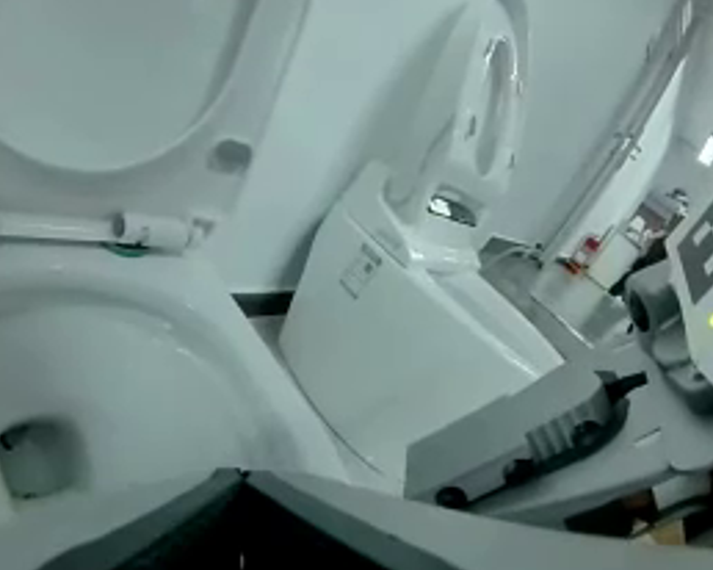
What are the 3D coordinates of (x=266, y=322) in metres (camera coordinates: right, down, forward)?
(-0.239, 0.103, 1.112)

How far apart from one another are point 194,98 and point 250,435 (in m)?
0.30

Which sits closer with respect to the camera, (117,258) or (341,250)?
(117,258)

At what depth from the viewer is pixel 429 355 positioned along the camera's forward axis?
0.82 meters

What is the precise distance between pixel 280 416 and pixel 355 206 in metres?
0.63

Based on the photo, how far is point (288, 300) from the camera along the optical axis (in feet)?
3.67

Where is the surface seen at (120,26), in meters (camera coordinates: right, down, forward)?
(-0.168, -0.201, 0.249)

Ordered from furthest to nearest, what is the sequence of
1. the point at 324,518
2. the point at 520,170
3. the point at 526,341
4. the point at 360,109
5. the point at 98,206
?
the point at 520,170 > the point at 526,341 > the point at 360,109 > the point at 98,206 > the point at 324,518

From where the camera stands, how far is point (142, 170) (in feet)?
1.04

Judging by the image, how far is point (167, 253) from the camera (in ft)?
1.32

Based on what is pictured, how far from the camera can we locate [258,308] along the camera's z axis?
1060mm

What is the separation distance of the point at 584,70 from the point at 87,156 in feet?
6.25

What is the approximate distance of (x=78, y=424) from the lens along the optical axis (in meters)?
0.37

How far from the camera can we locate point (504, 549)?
6.9cm

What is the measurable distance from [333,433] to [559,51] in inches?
55.30

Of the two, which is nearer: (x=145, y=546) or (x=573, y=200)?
(x=145, y=546)

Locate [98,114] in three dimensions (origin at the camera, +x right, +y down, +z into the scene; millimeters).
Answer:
(-198, -138, 272)

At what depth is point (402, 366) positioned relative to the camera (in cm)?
84.4

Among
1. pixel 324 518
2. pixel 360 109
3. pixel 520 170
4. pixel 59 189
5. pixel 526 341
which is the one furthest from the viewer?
pixel 520 170

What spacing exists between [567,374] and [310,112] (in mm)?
713

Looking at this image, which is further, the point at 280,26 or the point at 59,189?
the point at 280,26

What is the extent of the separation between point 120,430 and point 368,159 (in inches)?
31.84

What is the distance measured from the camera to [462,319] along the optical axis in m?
0.78
